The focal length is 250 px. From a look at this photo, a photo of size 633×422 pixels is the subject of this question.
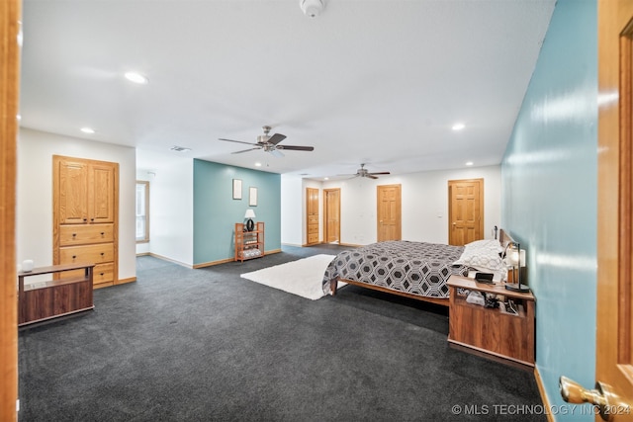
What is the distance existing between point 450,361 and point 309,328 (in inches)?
54.4

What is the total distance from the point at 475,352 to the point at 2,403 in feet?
9.49

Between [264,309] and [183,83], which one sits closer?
[183,83]

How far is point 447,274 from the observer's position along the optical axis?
294 centimetres

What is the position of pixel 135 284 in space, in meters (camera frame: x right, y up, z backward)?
(-3.19, -1.29, -4.41)

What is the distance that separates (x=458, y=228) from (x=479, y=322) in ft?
16.3

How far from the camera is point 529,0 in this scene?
1383 mm

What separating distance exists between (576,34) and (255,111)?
258cm

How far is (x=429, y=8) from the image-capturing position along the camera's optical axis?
144 centimetres

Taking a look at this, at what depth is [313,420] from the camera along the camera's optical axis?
159cm

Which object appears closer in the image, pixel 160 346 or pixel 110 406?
pixel 110 406

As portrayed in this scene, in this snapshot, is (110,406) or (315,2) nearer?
(315,2)

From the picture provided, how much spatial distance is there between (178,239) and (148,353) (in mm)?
4074

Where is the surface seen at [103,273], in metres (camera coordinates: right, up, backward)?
(-3.62, -1.06, -4.24)

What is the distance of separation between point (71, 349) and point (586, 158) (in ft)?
13.1

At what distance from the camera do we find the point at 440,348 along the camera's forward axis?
237 centimetres

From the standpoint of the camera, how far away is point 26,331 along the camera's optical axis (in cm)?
269

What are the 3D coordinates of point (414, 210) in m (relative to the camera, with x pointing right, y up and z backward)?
(2.90, 0.03, -7.34)

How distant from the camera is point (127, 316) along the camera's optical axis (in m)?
3.07

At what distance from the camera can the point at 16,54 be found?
446 mm

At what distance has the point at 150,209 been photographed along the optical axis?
700cm

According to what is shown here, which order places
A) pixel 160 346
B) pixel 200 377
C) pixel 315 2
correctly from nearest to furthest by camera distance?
pixel 315 2 < pixel 200 377 < pixel 160 346

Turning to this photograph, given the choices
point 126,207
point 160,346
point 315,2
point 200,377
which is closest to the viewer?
point 315,2
